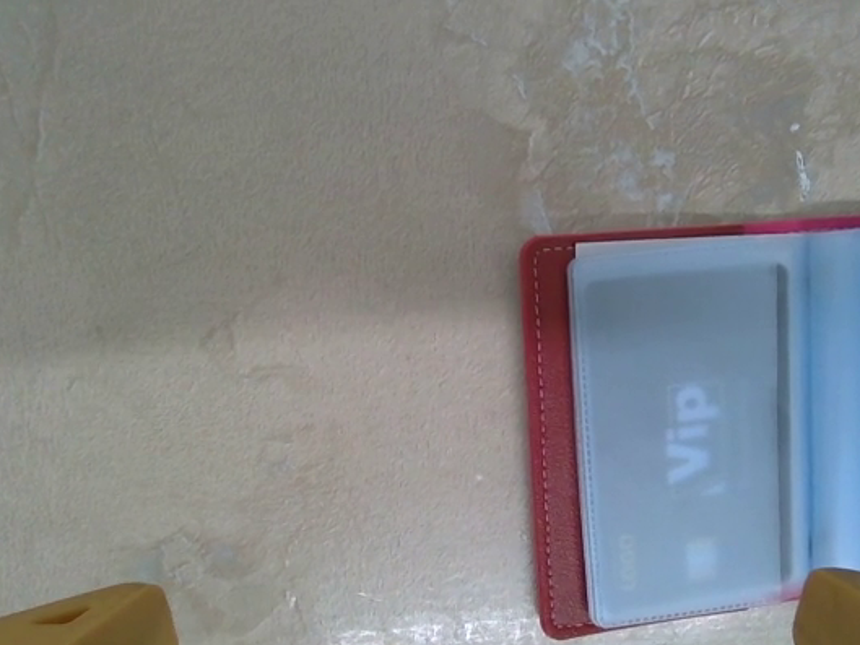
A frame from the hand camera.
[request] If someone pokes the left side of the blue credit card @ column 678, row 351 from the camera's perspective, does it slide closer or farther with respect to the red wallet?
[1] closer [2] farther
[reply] 2
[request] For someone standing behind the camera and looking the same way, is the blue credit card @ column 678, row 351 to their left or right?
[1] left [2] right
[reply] 2
